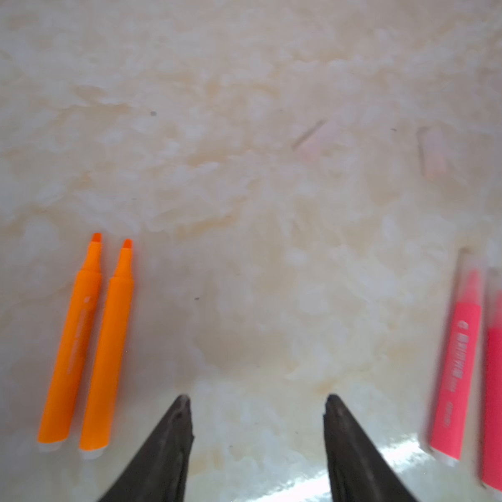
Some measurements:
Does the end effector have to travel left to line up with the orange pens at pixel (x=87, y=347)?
Yes.
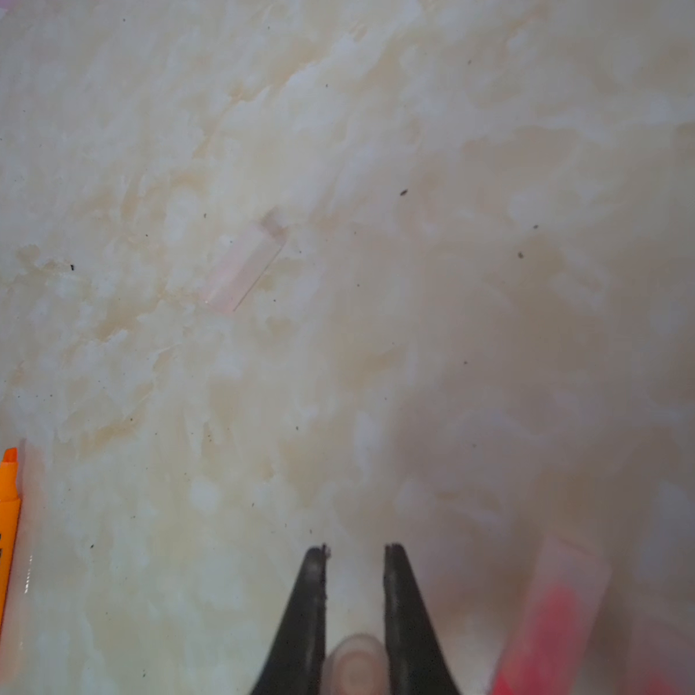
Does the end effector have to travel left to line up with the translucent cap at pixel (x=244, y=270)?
Yes.
